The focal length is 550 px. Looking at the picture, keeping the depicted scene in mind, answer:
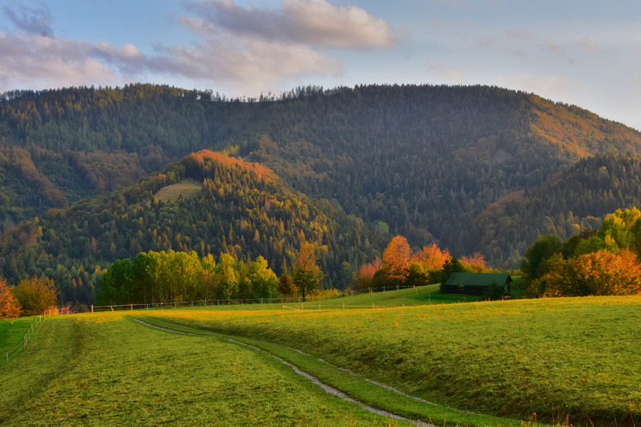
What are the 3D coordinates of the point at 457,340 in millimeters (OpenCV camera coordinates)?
(9455, 8748, 38125)

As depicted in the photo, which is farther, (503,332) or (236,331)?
(236,331)

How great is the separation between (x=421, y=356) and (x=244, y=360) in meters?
12.3

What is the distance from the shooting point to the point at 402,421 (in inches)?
909

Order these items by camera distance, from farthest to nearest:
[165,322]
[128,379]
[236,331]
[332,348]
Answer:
[165,322] > [236,331] > [332,348] > [128,379]

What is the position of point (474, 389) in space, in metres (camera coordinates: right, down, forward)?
(7.56, 8.65, 27.11)

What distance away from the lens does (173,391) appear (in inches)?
1211

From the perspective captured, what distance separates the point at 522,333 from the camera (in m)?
39.0

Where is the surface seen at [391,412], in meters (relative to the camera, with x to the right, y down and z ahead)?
(3.16, 8.94, 24.77)

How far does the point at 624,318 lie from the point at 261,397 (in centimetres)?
2993

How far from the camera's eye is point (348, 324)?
54156 mm

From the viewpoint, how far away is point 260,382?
31250mm

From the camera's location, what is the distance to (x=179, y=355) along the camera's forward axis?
42.2 metres

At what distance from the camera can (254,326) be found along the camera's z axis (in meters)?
59.5

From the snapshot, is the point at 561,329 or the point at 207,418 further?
the point at 561,329

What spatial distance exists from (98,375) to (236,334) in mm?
21787

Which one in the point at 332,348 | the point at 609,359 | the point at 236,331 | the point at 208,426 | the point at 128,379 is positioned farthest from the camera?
the point at 236,331

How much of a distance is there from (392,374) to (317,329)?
19.1 metres

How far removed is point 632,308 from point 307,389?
3487 centimetres

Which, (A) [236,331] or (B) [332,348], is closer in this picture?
(B) [332,348]

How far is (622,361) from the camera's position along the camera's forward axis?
93.3 ft

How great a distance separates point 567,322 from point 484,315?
1194 centimetres

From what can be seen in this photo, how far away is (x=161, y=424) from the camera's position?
25.1 meters
